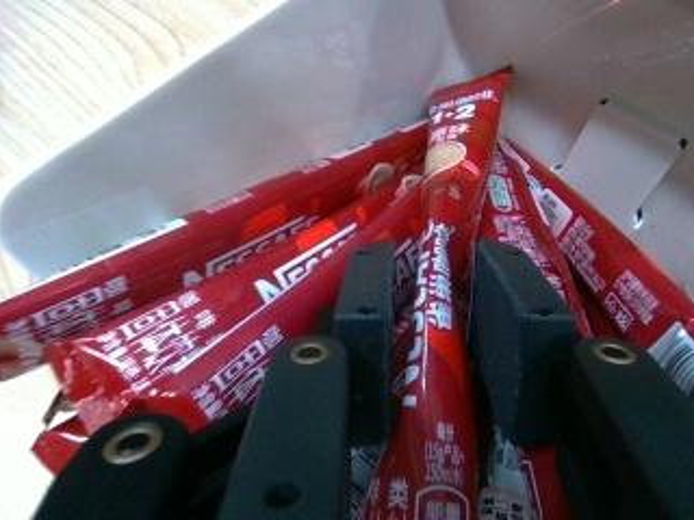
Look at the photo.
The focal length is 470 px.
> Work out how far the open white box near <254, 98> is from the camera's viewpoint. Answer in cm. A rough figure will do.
About 10 centimeters
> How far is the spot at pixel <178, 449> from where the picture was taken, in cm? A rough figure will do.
About 6 centimeters
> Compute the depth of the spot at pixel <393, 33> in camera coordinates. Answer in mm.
About 123 millimeters
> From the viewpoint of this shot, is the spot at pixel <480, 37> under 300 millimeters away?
Yes
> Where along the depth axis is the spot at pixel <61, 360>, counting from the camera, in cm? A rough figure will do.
About 8 centimeters
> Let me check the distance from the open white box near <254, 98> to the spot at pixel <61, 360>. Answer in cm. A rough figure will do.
About 6 centimeters
